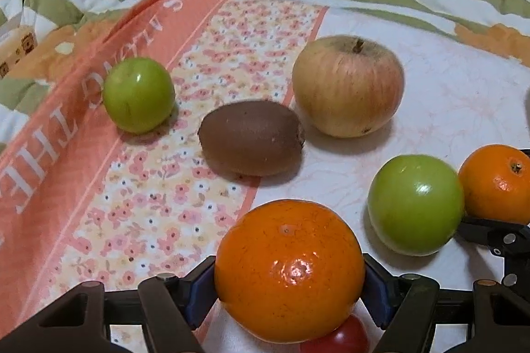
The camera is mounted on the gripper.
Does the orange at (290,262) fit in 8 centimetres of space side to side? Answer yes or no.
Answer: yes
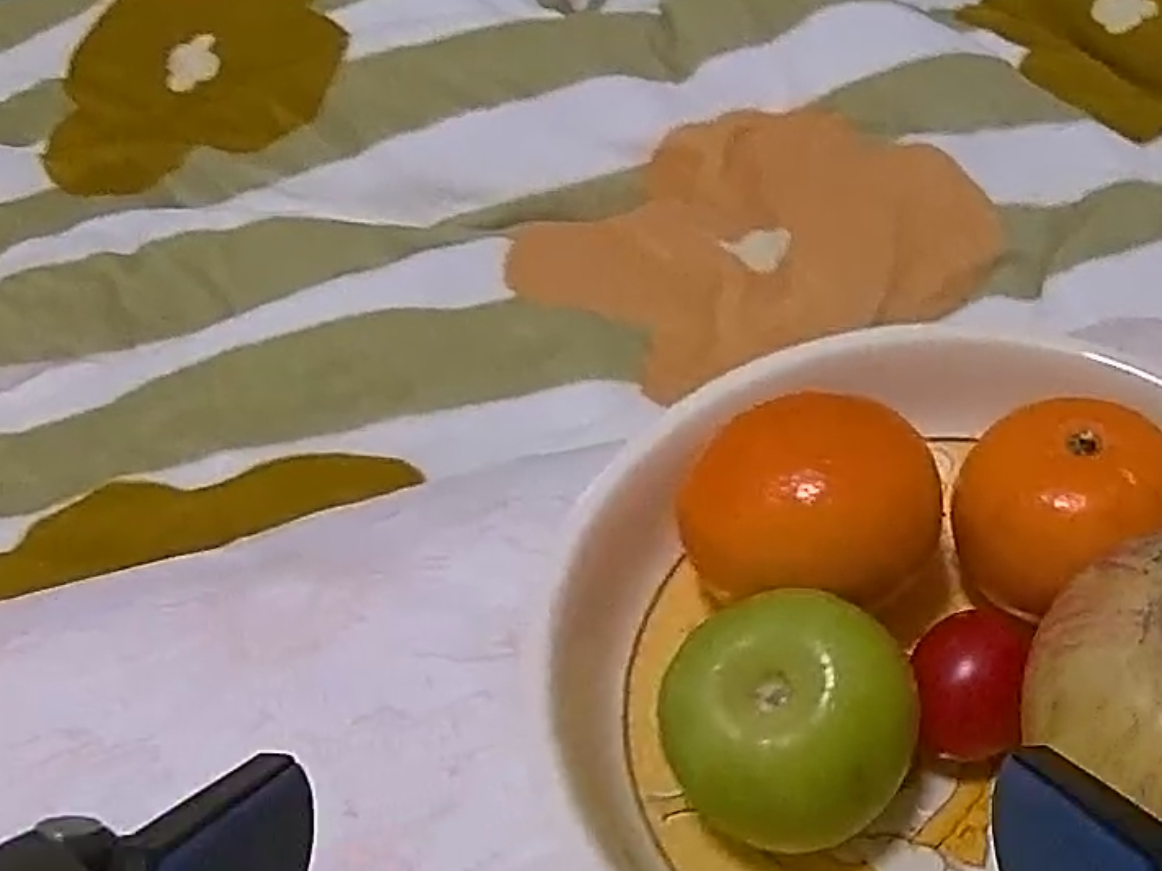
Does the green apple fit in 2.2 centimetres of space side to side? Answer yes or no.
Answer: no
